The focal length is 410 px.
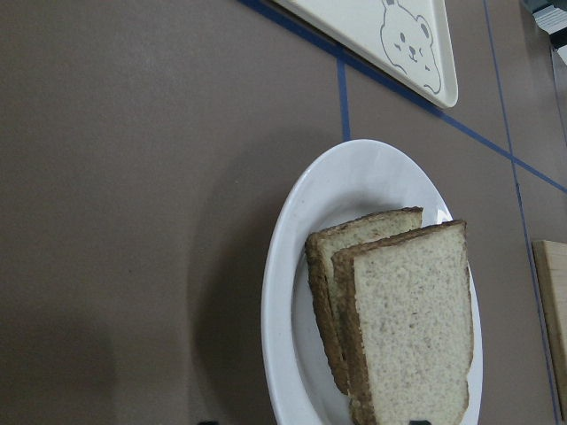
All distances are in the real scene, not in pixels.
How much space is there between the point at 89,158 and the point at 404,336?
0.597ft

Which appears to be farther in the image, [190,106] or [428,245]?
[428,245]

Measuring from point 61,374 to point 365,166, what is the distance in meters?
0.196

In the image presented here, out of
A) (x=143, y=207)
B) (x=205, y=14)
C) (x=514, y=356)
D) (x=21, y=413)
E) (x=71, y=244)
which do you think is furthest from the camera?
(x=514, y=356)

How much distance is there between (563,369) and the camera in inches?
21.22

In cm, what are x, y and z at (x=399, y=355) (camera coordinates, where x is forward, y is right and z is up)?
(22.4, 6.3, -7.7)

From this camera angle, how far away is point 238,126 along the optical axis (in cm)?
23.8

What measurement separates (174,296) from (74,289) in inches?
1.69

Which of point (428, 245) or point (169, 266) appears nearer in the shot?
point (169, 266)

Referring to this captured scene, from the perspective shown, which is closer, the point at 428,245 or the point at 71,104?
the point at 71,104

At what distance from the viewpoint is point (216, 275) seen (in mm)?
208

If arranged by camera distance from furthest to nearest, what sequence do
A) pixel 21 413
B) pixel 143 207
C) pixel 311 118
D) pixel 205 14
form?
pixel 311 118 > pixel 205 14 > pixel 143 207 > pixel 21 413

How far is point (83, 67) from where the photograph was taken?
0.181 meters

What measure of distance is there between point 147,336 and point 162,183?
0.070m

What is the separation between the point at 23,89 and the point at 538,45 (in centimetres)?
100.7

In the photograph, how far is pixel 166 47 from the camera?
214 millimetres

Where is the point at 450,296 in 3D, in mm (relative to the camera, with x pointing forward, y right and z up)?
(253, 102, -50)

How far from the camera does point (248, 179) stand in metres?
0.236

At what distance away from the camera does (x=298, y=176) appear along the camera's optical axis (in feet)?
0.869

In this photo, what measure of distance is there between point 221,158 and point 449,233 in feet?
0.475

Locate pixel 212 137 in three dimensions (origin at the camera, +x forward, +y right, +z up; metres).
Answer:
(0.223, -0.039, 0.042)

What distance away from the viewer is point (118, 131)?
0.613 ft

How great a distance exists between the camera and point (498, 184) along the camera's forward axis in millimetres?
528
